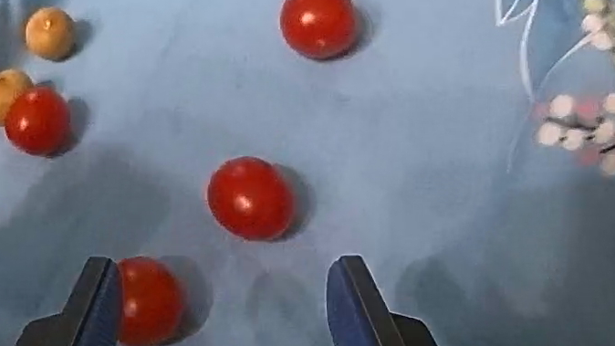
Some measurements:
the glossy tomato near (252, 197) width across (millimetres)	25
